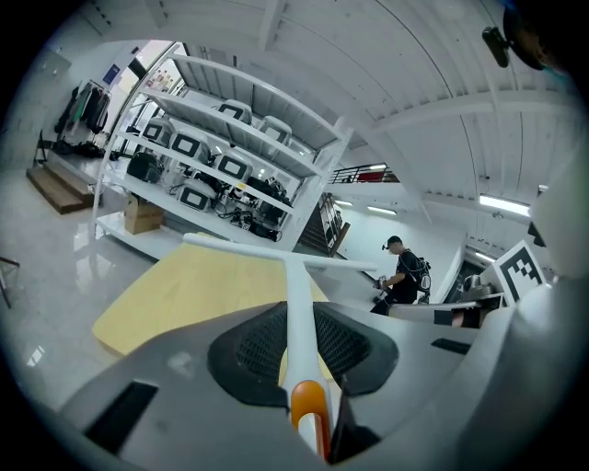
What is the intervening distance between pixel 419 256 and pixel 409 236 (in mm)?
619

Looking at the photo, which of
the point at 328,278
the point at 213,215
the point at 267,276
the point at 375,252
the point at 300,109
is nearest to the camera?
the point at 267,276

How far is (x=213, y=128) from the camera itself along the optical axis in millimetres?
1055

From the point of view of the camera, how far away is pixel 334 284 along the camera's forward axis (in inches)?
102.39

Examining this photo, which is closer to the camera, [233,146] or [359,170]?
[233,146]

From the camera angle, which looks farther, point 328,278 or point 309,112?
point 328,278

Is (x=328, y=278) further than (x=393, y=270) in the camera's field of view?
No

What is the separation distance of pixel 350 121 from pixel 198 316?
88.89 inches

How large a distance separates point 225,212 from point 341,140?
4.378 feet

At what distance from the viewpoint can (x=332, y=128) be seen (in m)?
1.012

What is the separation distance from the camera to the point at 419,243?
9.862 feet

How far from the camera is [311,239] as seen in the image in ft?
13.481

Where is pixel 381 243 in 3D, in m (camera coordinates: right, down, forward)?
(2.701, 0.267, 3.990)

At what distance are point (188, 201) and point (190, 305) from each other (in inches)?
44.41

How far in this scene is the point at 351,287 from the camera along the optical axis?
2.826 metres

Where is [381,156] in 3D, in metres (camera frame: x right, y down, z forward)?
(1.393, -1.274, 1.883)

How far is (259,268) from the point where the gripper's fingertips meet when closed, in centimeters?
45.9

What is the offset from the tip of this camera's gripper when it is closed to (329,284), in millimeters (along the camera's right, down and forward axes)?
(612, 881, 2373)

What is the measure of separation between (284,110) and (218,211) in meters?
1.182

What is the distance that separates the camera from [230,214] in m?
1.338

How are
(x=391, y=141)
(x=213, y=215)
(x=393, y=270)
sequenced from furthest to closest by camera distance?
(x=393, y=270) > (x=391, y=141) > (x=213, y=215)

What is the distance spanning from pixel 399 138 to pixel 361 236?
361.7 centimetres

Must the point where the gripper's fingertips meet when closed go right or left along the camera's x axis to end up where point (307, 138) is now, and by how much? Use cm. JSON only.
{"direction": "right", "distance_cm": 12.5}

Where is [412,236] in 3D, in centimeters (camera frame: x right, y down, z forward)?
(324.5, 5.5, 320.2)

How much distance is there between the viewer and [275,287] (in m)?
0.457

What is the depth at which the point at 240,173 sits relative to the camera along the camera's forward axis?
3.526 ft

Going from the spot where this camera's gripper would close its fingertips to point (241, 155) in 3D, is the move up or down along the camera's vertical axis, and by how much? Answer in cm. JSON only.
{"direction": "up", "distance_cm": 72.2}
